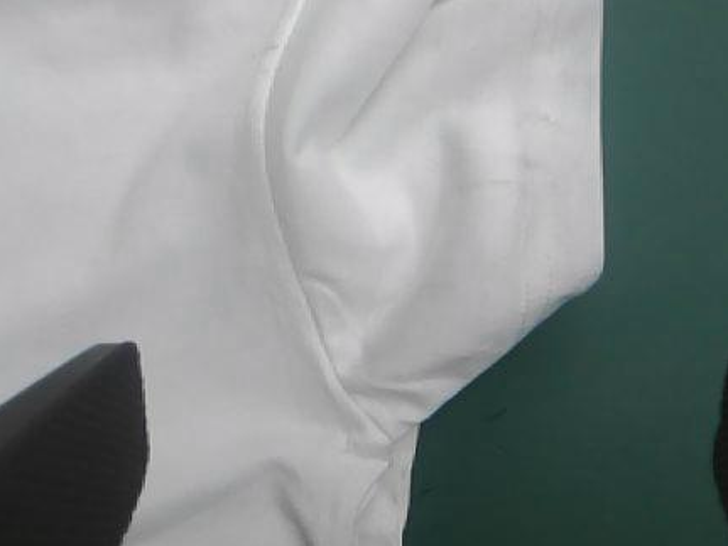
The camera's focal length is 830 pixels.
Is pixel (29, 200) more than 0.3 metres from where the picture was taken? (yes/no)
no

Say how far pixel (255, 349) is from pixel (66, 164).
0.08 metres

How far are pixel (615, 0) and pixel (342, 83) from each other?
0.09 metres

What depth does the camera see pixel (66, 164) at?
0.25 metres

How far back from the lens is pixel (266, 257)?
0.25 metres

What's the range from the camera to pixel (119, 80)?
0.25 metres

